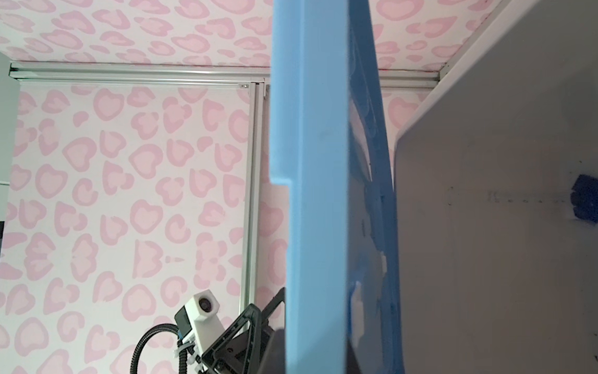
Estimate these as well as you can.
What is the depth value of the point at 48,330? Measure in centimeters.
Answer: 77.9 centimeters.
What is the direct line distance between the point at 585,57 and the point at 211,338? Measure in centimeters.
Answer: 44.0 centimeters.
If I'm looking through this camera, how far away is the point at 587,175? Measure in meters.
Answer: 0.322 meters.
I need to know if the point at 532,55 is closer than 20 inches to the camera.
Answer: Yes.
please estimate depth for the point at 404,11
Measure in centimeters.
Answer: 53.5 centimeters.
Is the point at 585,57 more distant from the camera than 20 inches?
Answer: No.
